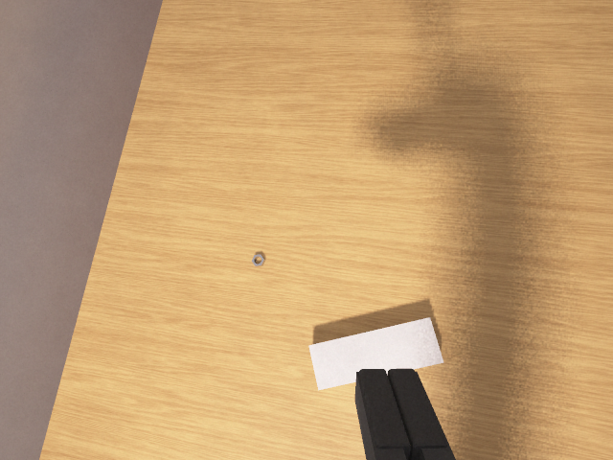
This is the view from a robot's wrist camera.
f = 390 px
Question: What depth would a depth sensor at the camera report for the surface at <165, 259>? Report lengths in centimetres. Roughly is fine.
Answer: The distance from the camera to the surface at <165, 259> is 47cm.

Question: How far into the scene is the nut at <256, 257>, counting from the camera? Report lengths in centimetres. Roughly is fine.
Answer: The estimated depth of the nut at <256, 257> from the camera is 44cm.

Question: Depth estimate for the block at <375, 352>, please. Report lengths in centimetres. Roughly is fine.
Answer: The z-distance from the camera to the block at <375, 352> is 38cm.

